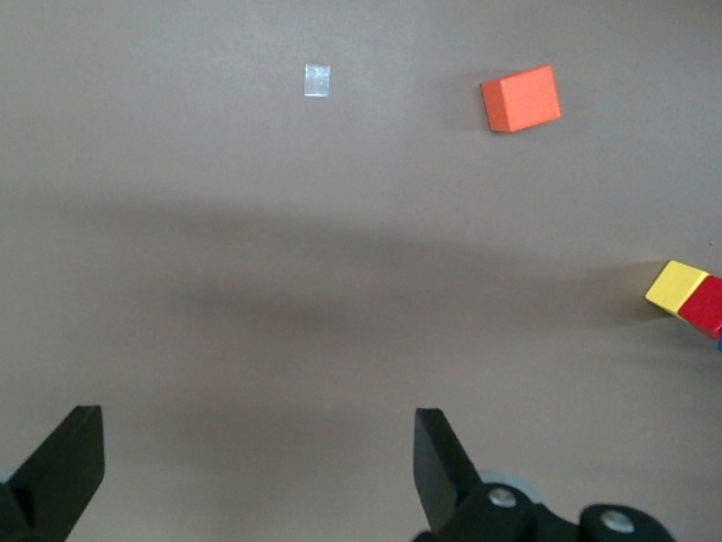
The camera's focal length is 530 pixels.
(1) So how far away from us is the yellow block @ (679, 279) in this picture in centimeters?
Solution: roughly 54.2 cm
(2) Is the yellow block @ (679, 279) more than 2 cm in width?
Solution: yes
